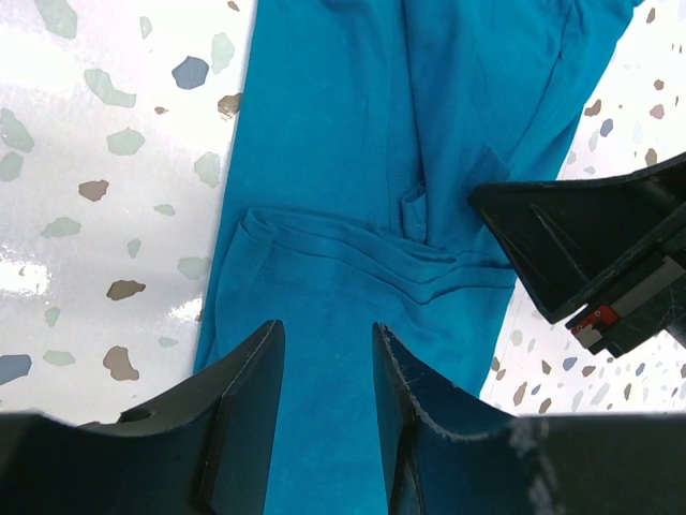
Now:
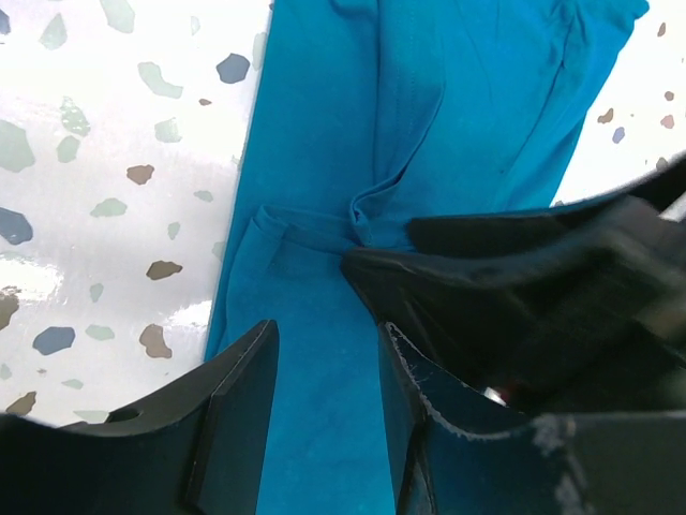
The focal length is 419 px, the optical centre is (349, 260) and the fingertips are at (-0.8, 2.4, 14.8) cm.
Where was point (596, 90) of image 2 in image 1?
[594, 82]
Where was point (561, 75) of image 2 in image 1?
[558, 66]
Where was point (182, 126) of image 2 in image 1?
[137, 136]
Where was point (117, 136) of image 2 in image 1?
[65, 151]
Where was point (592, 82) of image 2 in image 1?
[590, 73]
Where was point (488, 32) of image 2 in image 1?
[481, 23]
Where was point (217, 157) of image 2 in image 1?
[176, 168]
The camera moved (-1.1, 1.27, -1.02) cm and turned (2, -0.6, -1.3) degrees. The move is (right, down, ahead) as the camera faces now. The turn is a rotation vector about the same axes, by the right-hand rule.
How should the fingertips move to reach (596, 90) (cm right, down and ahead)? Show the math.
Match in image 1: (594, 82)
Lens distortion: small
Without the rotation = (594, 82) rotated by (-2, 0.6, 1.3) degrees = (600, 104)
Parallax in y = 104 - 90 = 14 px
Pixels from centre = 104 - 260 = -156 px
Depth = (focal length · move down - pixels from centre · move ahead) / parallax = (419 · 1.27 - (-156) · (-1.02)) / 14 = (532.13 - 159.12) / 14 = 373.01 / 14 = 26.6 cm
Right of the camera ≈ 15.9 cm
Down from the camera ≈ -11.0 cm
Offset = (right, down, depth) - fingertips = (15.9, -11.0, 26.6) - (-0.8, 2.4, 14.8) = (16.7, -13.4, 11.8) cm
If I closed now, would that point be between the fingertips? no
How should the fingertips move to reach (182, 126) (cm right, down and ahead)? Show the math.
Match in image 1: (137, 136)
Lens distortion: small
Without the rotation = (137, 136) rotated by (-2, 0.6, 1.3) degrees = (147, 148)
Parallax in x = 147 - 182 = -35 px
Pixels from centre = 147 - 349 = -202 px
Depth = (focal length · move right - pixels from centre · move ahead) / parallax = (419 · (-1.1) - (-202) · (-1.02)) / (-35) = (-460.9 - 206.04) / (-35) = -666.94 / (-35) = 19.1 cm
Right of the camera = (x - centre x) · depth / focal length = (182 - 349) · 19.1 / 419 = -7.6 cm
Down from the camera = (y - centre y) · depth / focal length = (126 - 260) · 19.1 / 419 = -6.1 cm
Offset = (right, down, depth) - fingertips = (-7.6, -6.1, 19.1) - (-0.8, 2.4, 14.8) = (-6.8, -8.5, 4.3) cm
If I closed now, would that point be between the fingertips? no
